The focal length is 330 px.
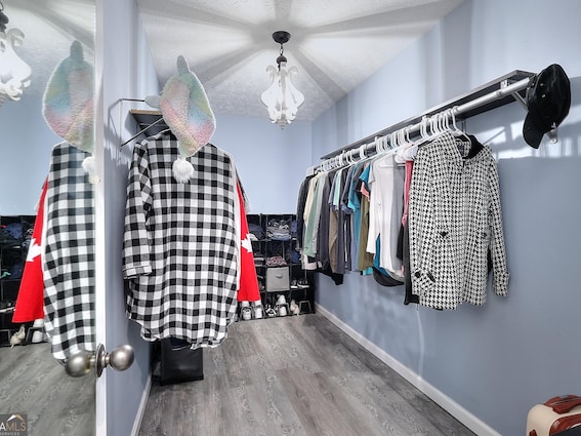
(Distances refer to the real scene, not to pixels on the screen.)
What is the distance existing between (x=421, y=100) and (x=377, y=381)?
2.07 meters

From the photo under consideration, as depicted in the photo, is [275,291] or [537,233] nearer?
[537,233]

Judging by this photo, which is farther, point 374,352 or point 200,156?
point 374,352

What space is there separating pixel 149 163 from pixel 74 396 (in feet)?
3.78

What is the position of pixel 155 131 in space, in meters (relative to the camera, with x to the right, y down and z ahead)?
(-0.90, -0.57, 2.20)

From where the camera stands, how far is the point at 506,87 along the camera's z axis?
1489 mm

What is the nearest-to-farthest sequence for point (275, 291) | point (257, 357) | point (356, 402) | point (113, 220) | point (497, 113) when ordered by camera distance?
point (113, 220)
point (497, 113)
point (356, 402)
point (257, 357)
point (275, 291)

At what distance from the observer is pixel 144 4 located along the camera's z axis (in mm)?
1988

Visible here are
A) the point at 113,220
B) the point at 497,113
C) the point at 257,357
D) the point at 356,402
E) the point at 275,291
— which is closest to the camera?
the point at 113,220

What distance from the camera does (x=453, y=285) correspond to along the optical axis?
1.64 meters

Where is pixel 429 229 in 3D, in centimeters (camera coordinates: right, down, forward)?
(71, 6, 168)

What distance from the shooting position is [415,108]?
7.97 feet

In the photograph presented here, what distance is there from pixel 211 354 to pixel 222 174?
1.94 meters

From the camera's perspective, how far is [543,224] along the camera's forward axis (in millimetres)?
1540

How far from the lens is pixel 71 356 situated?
23.1 inches

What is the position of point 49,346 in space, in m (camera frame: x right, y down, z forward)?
(-0.38, 0.20, 0.52)

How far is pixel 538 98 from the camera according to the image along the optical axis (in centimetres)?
135

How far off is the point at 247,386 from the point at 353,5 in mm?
2625

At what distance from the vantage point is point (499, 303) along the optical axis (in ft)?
5.79

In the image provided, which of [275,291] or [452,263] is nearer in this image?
[452,263]

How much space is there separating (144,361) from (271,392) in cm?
88

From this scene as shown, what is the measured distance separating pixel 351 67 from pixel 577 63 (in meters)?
1.70

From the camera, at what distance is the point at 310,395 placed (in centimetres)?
226
